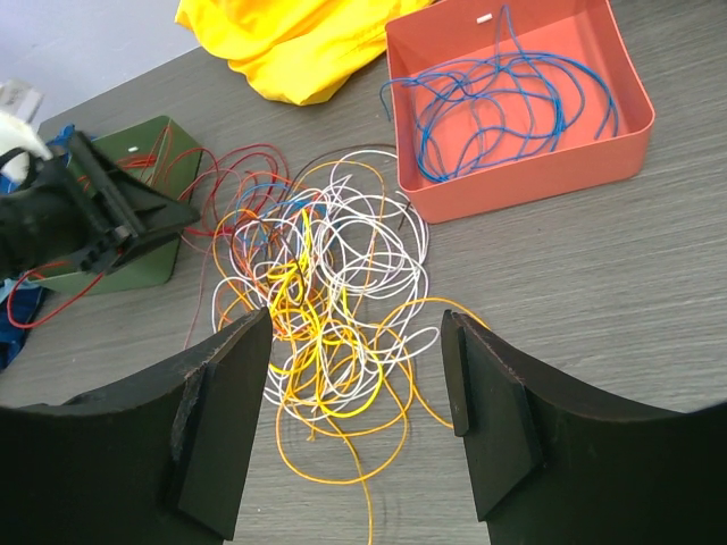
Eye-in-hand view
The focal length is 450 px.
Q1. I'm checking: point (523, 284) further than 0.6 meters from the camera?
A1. No.

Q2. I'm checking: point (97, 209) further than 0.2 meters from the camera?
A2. Yes.

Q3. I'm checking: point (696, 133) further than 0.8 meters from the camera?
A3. No.

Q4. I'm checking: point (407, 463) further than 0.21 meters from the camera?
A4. Yes.

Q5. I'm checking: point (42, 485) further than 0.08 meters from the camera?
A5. No.

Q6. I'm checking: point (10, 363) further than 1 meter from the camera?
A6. No.

